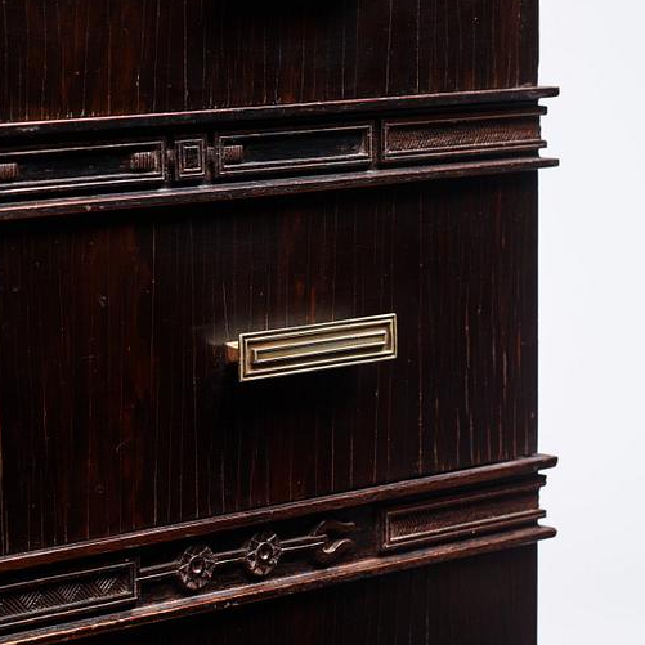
(1) Work out how long the reeded brass plate at pixel (314,346) is.
Solution: 10 centimeters
